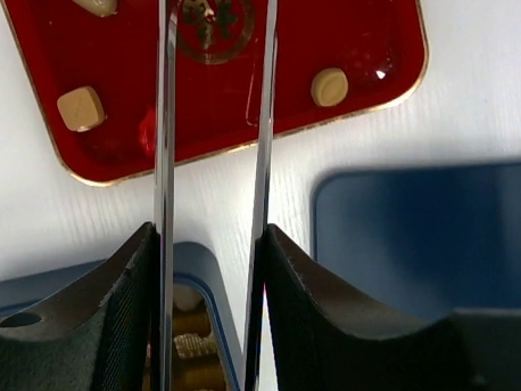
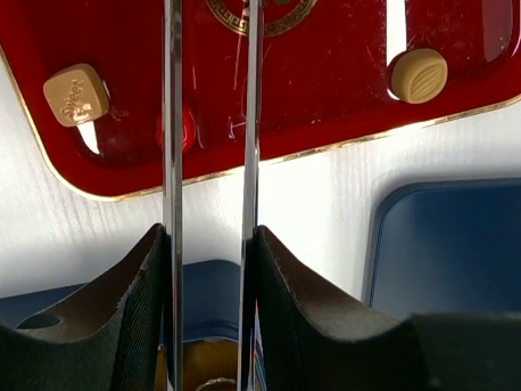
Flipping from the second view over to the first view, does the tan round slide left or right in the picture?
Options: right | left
left
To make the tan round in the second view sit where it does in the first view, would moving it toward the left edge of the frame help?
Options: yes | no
yes
